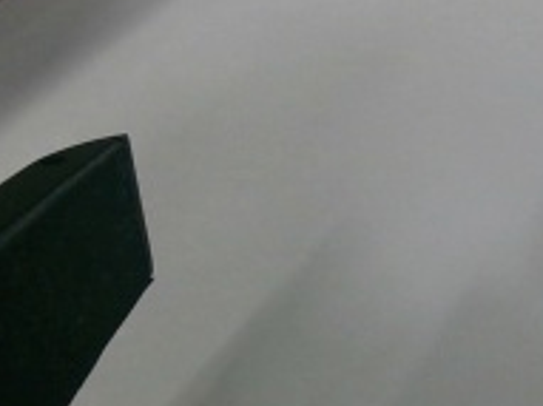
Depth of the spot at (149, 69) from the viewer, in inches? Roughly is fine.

The camera is 7 inches from the spot at (149, 69).

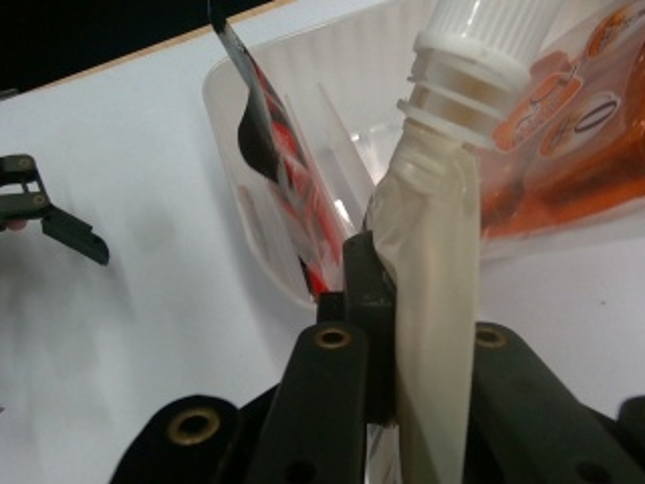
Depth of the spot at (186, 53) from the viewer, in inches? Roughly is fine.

The camera is 16 inches from the spot at (186, 53).

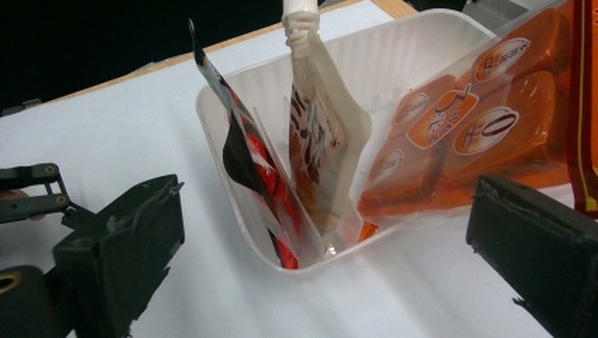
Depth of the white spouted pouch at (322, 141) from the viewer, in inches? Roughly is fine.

The camera is 6 inches from the white spouted pouch at (322, 141).

